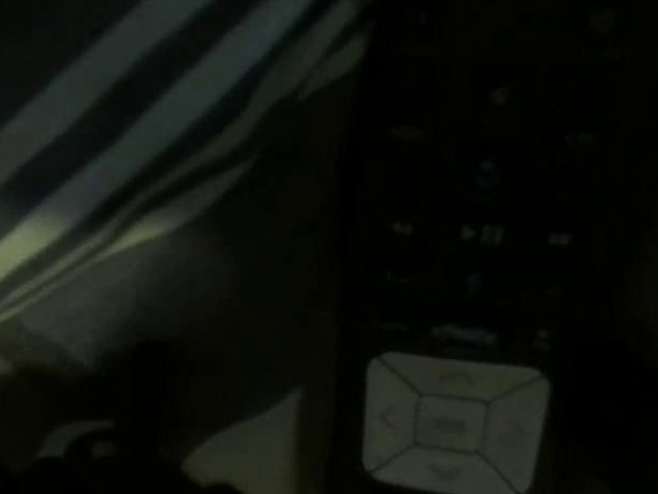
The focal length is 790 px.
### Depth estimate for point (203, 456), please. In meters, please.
It's about 0.157 meters away.

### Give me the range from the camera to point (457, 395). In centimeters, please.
Roughly 14.8 centimeters from the viewpoint.

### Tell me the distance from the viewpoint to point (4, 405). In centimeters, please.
Maybe 13.4 centimeters.

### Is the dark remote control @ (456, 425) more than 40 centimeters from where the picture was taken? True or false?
false

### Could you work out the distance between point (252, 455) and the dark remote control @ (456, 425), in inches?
Somewhere around 1.6 inches.

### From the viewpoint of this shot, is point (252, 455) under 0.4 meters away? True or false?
true

